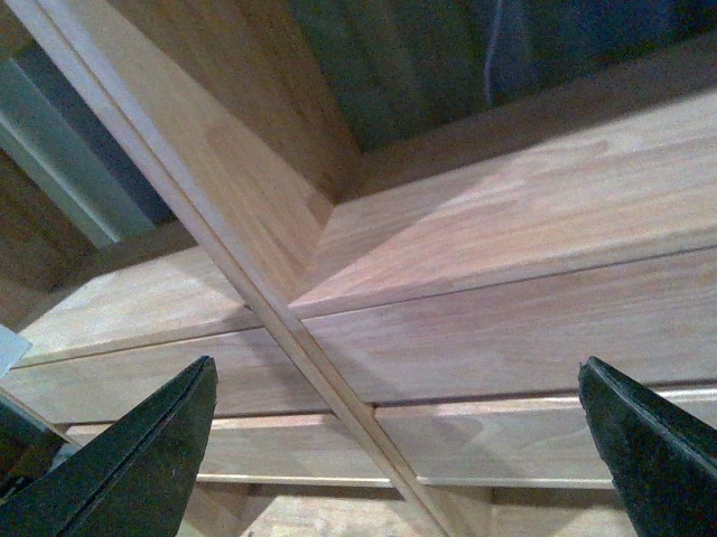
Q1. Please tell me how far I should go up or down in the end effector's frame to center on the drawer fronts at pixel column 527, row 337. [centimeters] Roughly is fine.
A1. Go 15 cm down.

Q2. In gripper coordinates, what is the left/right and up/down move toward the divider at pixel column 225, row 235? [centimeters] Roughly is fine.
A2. Go 11 cm left and 8 cm down.

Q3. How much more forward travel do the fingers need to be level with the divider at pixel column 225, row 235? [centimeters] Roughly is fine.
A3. About 25 cm.

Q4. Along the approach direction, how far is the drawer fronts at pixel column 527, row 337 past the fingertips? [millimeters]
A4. Close to 202 mm.

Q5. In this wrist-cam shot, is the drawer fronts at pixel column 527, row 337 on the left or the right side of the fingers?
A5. Right, judging by the image.

